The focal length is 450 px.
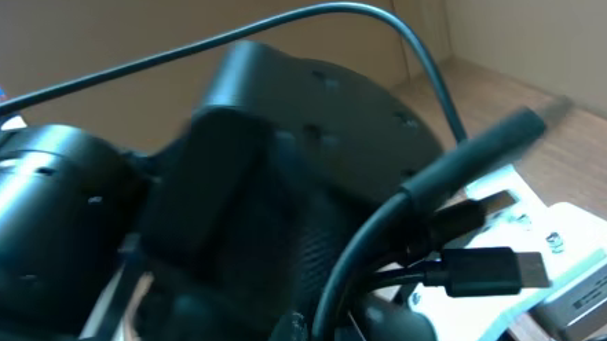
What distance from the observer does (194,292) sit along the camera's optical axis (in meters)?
0.134

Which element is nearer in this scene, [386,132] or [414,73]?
[386,132]

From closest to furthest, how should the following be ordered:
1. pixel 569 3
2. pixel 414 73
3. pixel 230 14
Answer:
pixel 569 3, pixel 230 14, pixel 414 73

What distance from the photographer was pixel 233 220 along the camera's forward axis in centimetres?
12.0

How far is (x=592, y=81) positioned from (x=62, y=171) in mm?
740

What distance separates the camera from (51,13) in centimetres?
66.5

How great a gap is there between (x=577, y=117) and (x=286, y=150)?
73.6 centimetres

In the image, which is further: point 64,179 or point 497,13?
point 497,13

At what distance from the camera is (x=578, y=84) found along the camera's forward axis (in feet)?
2.249

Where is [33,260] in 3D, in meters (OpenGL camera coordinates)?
(-0.073, -0.024, -0.123)

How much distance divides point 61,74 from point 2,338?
0.689 meters

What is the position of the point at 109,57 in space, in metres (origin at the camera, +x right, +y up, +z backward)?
(-0.309, 0.182, -0.720)

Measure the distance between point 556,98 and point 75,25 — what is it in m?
0.786

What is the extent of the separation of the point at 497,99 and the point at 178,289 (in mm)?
785

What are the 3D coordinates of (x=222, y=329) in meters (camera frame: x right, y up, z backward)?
(-0.025, -0.050, -0.141)

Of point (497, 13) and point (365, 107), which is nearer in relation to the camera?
point (365, 107)

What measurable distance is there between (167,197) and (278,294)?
0.131 feet

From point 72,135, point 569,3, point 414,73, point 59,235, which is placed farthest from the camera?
point 414,73

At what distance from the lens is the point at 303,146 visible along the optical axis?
0.333 feet

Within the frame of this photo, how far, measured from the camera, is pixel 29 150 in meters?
0.149

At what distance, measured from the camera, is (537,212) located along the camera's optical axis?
0.564 feet

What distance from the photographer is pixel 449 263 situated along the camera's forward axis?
12.3 cm

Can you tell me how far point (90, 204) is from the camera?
14.4 centimetres
